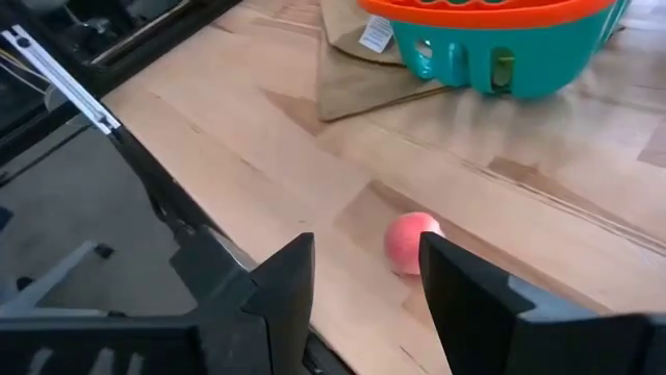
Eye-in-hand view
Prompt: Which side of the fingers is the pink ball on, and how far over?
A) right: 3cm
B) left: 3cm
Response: A

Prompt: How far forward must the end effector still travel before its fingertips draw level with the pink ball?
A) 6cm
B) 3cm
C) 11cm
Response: A

